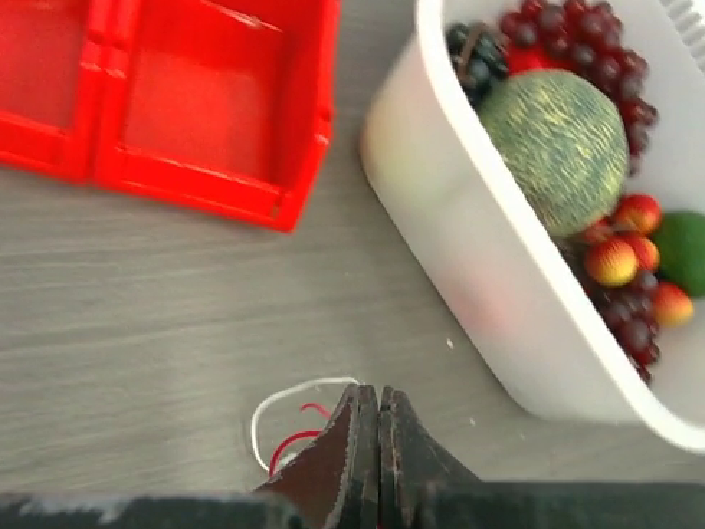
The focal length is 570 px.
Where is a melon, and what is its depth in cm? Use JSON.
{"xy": [556, 132], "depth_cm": 36.6}
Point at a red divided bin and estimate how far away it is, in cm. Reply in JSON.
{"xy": [173, 91], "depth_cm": 37.0}
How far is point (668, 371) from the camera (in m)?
0.439
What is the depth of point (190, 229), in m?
0.359
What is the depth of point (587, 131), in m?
0.368
